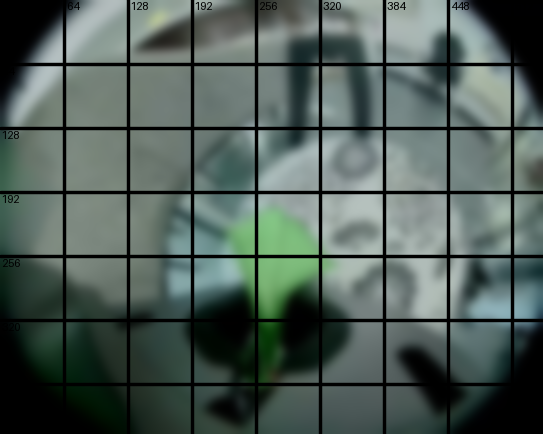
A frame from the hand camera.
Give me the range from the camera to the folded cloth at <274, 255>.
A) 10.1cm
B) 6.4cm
A) 10.1cm
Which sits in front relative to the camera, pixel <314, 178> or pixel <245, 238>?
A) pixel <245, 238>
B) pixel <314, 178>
A) pixel <245, 238>
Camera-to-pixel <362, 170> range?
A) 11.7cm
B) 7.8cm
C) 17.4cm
C) 17.4cm
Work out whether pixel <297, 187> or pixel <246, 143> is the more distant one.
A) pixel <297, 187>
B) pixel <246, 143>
B) pixel <246, 143>
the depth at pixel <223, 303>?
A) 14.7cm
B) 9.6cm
B) 9.6cm
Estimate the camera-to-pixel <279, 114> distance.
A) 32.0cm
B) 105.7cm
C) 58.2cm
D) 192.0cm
B) 105.7cm
